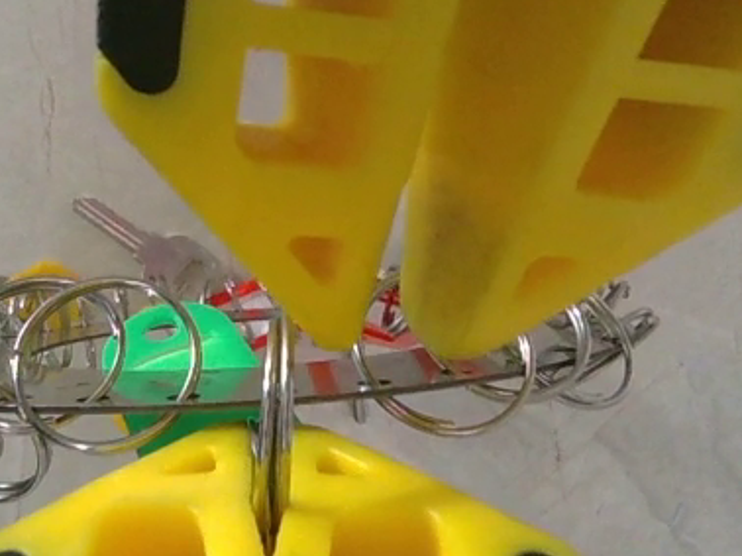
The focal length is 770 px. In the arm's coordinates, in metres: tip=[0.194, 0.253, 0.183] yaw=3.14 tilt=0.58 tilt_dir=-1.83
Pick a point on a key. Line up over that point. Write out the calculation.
Key: at (177, 266)
Going straight down, the gripper lands at: (187, 337)
Error right in the picture ≈ -0.003 m
Error up in the picture ≈ 0.024 m
Picture right, in the arm's axes = (cos(yaw), sin(yaw)) = (cos(3.14), sin(3.14)) = (-1.000, 0.002)
Picture up, in the arm's axes = (-sin(yaw), cos(yaw)) = (-0.002, -1.000)
Move = error right * picture right + error up * picture up = -0.003 * (-1.000, 0.002) + 0.024 * (-0.002, -1.000) = (0.003, -0.024) m
Target = tip + move = (0.194, 0.253) + (0.003, -0.024) = (0.197, 0.229) m
Distance to move = sqrt(0.003^2 + (-0.024)^2) = 0.024 m
Already lined up (within 0.02 m)? 0.024 >= 0.02, so no
